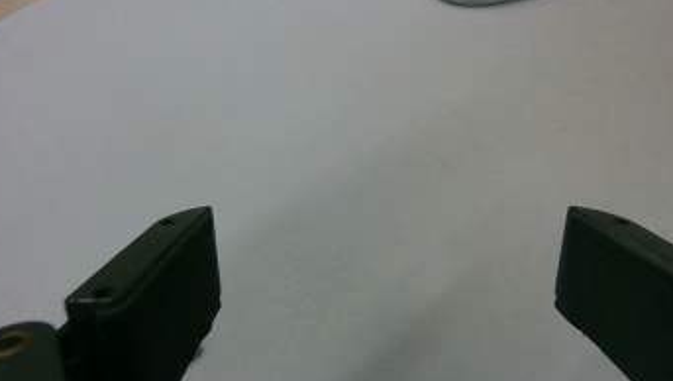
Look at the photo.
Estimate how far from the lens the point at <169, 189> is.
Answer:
0.209m.
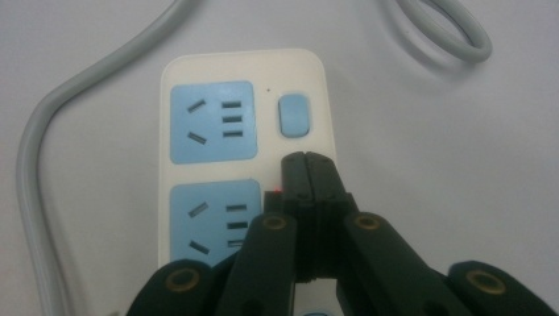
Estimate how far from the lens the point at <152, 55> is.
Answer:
0.153m.
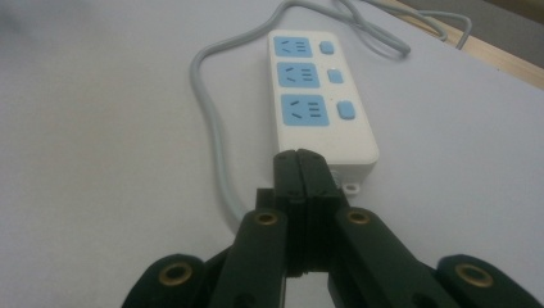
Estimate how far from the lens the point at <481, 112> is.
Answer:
0.271m.
